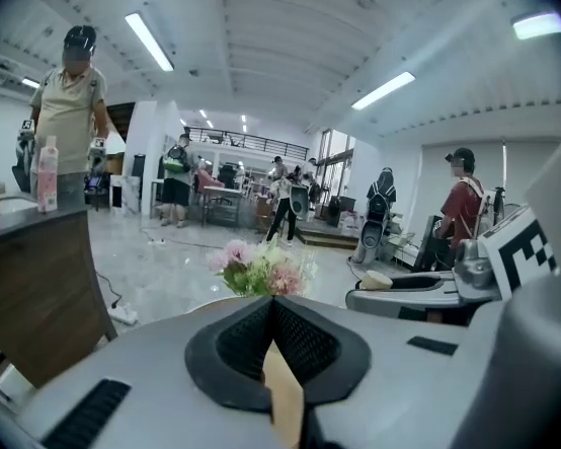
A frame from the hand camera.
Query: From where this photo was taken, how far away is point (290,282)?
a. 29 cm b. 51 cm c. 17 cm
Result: a
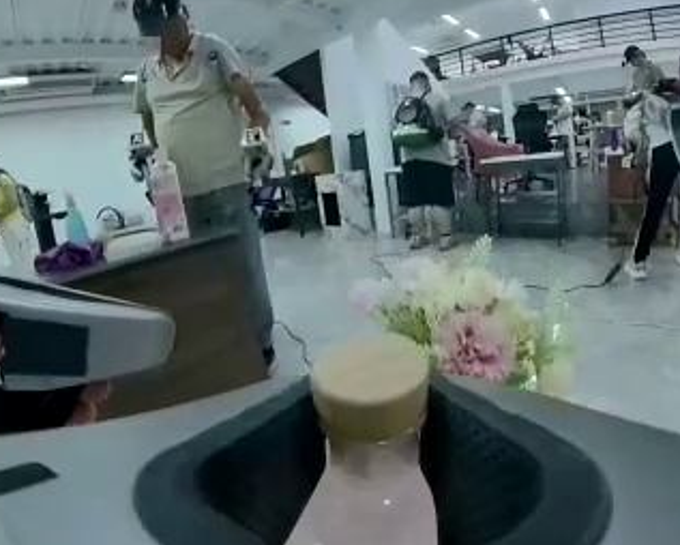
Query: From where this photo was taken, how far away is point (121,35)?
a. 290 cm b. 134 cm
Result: a
